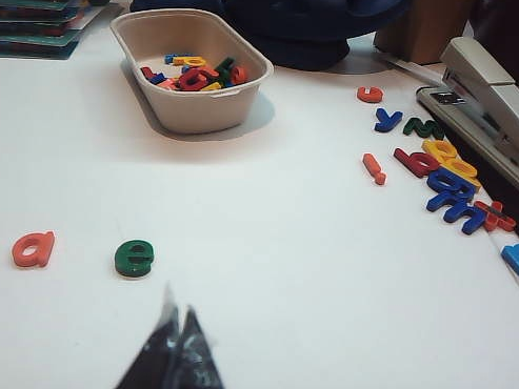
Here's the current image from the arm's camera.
The off-center distance of the stapler at 499,109 from the gripper centerline is 22 cm to the right.
With the gripper as reference, the green letter at 136,258 sits to the left.
The approach depth from the fingertips to the green letter at 136,258 is about 14 cm.
